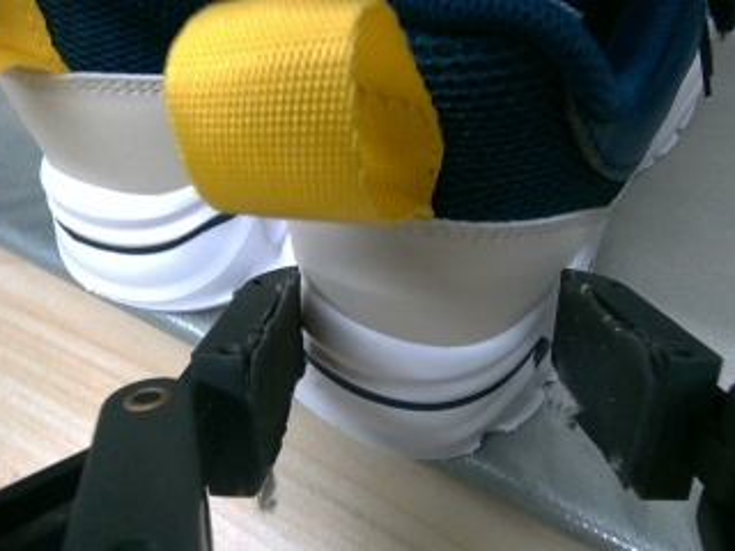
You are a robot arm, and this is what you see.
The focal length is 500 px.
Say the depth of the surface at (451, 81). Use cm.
6.6

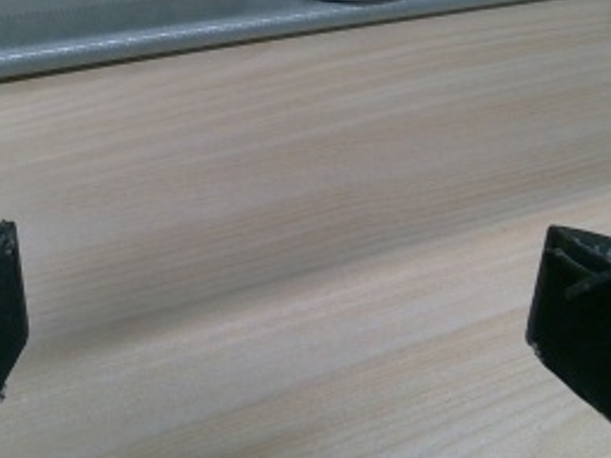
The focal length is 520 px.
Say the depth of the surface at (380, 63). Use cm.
22.6

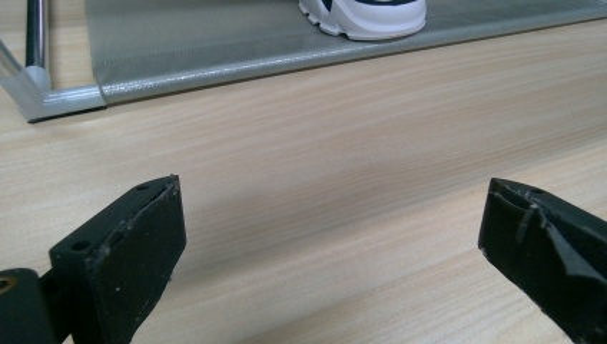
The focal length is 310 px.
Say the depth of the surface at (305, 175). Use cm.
16.0

